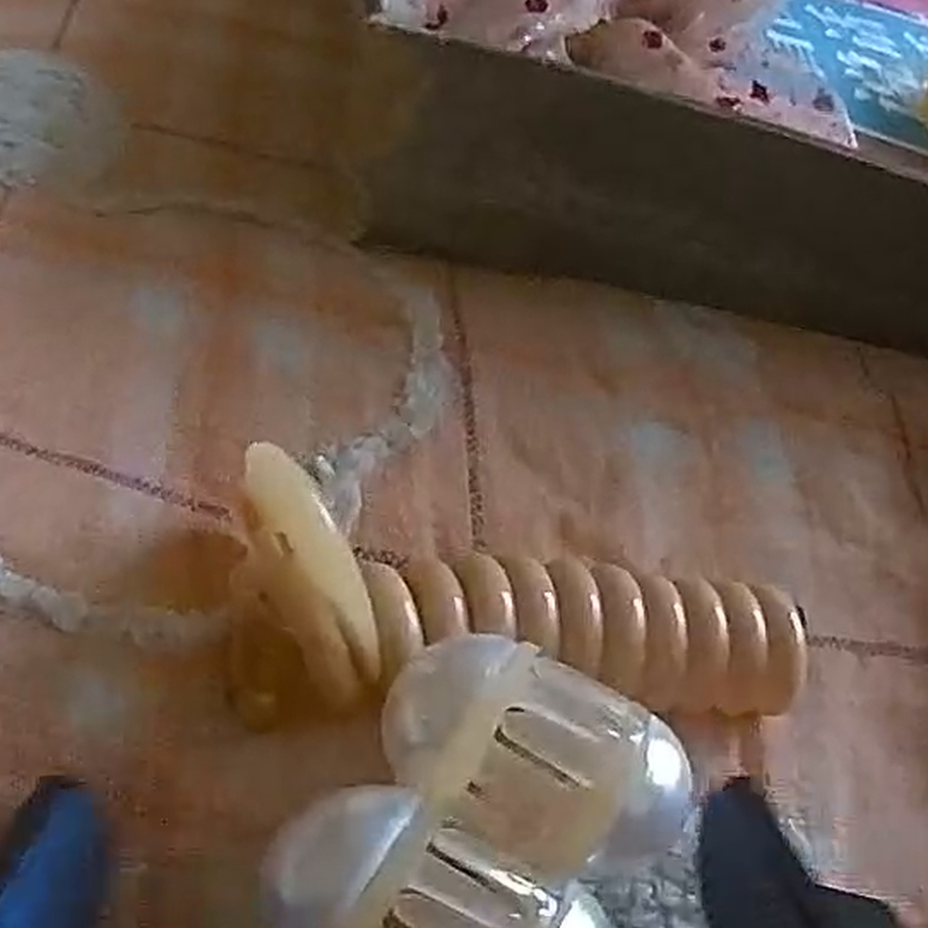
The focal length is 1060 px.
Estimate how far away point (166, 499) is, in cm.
13.6
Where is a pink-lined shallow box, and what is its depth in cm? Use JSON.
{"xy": [493, 156], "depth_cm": 15.1}
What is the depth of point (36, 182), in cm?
16.3
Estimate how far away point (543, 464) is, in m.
0.15
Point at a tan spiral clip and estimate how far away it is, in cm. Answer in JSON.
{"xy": [331, 618], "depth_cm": 11.8}
